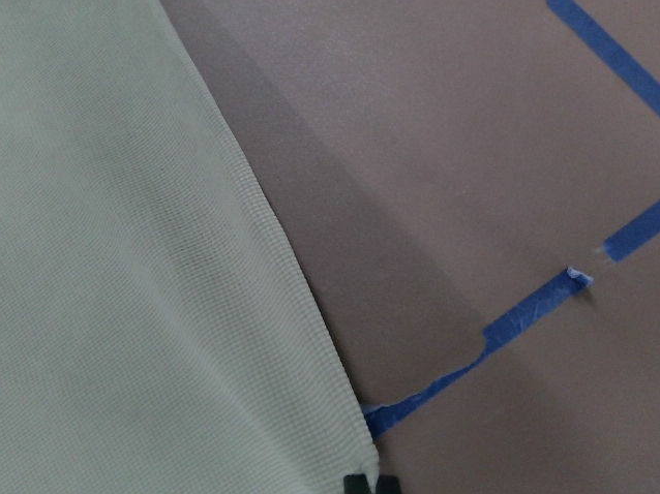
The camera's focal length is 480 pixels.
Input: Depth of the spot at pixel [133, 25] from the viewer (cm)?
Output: 25.7 cm
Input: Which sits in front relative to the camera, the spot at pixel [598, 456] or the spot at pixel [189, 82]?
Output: The spot at pixel [598, 456]
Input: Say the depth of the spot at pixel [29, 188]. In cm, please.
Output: 24.8 cm
